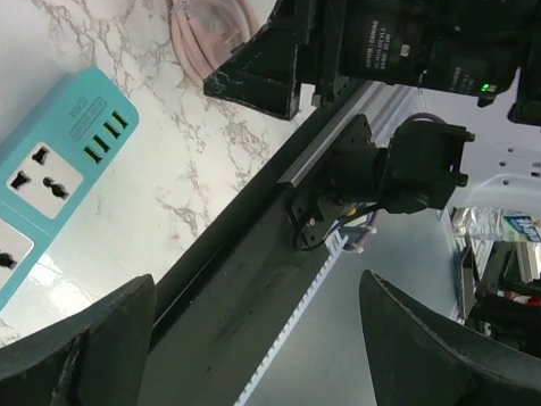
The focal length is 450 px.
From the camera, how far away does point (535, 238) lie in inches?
34.61

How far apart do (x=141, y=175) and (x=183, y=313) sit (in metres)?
0.120

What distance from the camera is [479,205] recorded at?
446 mm

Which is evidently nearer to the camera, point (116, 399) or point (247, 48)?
point (116, 399)

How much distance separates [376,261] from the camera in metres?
0.635

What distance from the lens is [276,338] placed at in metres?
0.463

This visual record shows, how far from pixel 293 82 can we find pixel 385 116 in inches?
15.09

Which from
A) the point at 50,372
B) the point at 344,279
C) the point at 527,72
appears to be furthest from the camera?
the point at 344,279

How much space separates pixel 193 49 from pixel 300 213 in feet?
0.655

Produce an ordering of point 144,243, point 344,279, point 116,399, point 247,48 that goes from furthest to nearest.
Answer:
point 344,279 → point 144,243 → point 247,48 → point 116,399

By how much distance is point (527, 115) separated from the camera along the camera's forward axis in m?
0.278

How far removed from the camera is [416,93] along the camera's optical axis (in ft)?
2.417

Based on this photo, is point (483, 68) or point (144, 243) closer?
point (483, 68)

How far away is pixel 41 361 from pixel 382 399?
0.283 feet

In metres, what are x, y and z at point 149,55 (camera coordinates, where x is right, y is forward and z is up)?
(-0.094, 0.347, 0.114)

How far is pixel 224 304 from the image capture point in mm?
406

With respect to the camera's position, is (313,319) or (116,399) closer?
(116,399)

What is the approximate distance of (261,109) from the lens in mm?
330

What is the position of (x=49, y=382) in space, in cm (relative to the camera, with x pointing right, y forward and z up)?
(-3.8, 7.3, -3.0)

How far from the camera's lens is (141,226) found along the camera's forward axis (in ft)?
1.120

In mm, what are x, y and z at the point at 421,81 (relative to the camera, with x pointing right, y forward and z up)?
(99, 300, 80)

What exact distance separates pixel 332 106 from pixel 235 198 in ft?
0.676

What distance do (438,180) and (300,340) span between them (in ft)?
0.745
